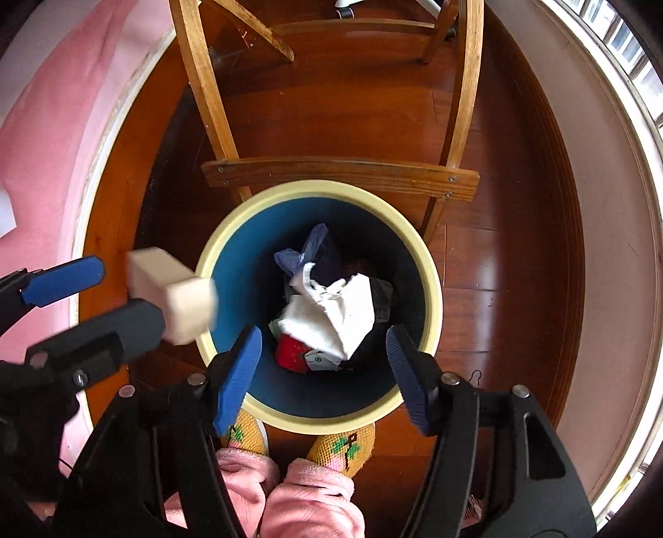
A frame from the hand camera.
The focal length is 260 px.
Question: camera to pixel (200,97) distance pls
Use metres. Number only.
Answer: 0.278

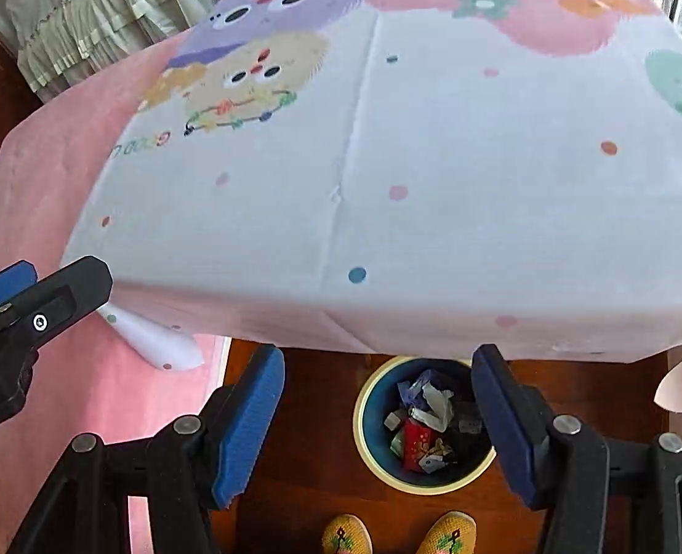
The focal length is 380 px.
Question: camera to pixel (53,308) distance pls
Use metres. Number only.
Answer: 0.112

